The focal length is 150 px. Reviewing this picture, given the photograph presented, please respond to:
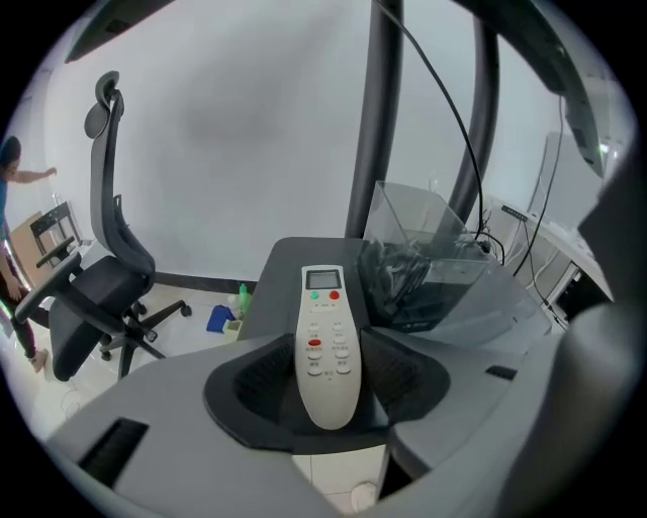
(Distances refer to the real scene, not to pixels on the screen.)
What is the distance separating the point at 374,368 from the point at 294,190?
582 mm

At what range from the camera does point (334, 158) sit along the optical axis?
0.477 meters

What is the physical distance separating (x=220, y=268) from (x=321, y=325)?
34.59 inches

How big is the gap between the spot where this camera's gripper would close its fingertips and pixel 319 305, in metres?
0.021

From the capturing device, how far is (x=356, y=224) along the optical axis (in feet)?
0.786

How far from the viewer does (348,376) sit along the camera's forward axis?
7.4 centimetres

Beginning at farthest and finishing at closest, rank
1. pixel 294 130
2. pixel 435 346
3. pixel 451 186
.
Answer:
pixel 451 186 > pixel 294 130 > pixel 435 346

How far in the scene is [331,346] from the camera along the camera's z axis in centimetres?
8.8

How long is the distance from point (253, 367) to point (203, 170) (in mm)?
744

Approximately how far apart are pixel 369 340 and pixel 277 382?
0.058 metres

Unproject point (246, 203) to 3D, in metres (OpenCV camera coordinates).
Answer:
(-0.321, -0.217, 0.567)

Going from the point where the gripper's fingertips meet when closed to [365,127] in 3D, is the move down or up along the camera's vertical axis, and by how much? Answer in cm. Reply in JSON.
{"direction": "up", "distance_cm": 21.9}

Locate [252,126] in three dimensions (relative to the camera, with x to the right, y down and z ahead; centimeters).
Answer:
(-24.6, -44.3, 39.7)

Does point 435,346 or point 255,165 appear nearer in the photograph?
point 435,346

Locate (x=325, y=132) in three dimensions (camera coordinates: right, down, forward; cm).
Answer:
(0.2, -41.4, 42.3)

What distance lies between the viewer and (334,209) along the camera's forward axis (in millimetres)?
587

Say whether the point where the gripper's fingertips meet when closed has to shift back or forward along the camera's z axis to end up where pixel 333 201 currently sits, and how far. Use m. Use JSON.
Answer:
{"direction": "forward", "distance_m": 0.460}

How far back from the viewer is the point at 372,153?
0.174 metres

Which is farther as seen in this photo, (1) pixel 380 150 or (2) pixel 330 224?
(2) pixel 330 224

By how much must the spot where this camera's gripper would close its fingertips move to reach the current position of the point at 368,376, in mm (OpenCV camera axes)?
(20, 22, -31)

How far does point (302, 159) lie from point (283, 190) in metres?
0.136

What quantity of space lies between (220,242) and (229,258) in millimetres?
99

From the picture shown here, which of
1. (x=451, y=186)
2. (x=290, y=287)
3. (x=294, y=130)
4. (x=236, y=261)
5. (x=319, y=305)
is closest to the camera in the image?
(x=319, y=305)

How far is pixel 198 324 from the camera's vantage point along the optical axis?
0.587m

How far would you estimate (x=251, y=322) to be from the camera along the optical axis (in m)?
0.128

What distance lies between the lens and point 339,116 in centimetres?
39.2

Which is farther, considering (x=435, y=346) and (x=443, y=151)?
(x=443, y=151)
